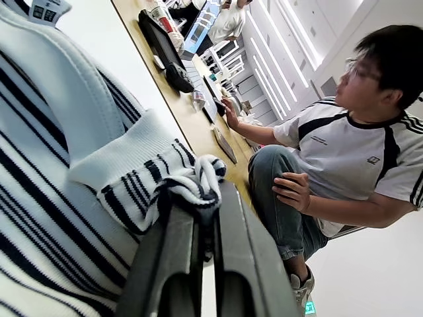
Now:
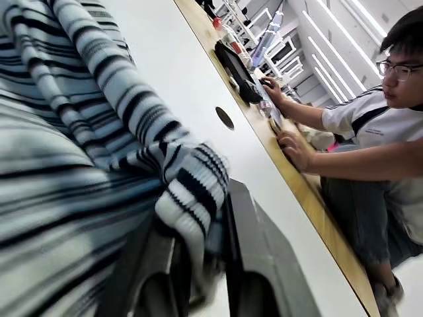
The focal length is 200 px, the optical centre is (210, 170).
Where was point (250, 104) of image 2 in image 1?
[181, 93]
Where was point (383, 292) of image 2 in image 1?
[298, 283]
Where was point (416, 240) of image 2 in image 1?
[327, 233]
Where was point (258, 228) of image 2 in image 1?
on the gripper
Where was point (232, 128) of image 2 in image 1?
hidden
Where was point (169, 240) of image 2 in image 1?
on the gripper
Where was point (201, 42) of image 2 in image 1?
[117, 6]
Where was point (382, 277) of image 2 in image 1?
[297, 270]
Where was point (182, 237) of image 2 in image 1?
on the gripper
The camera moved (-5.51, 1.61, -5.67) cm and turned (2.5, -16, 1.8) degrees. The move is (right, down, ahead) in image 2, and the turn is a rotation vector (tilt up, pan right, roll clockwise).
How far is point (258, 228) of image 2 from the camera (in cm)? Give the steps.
Match in image 1: it moves with the camera, so can't triangulate
Depth ≈ 6.2 cm
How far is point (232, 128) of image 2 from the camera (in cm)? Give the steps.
Match in image 1: hidden, so can't triangulate
Depth ≈ 35.1 cm
